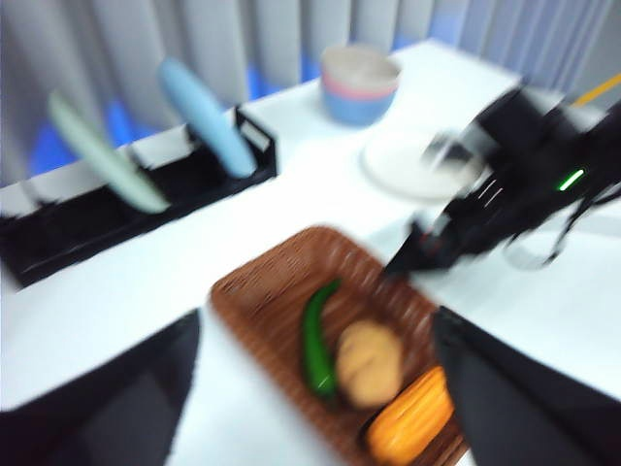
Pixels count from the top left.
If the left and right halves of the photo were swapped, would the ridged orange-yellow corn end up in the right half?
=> No.
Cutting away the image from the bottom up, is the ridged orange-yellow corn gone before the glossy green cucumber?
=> Yes.
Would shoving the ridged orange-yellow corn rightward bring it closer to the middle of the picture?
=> No.
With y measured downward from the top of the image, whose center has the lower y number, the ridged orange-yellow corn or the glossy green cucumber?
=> The glossy green cucumber.
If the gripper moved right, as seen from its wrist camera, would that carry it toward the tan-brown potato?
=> Yes.
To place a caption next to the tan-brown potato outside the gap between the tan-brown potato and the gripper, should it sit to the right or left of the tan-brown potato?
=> Right.
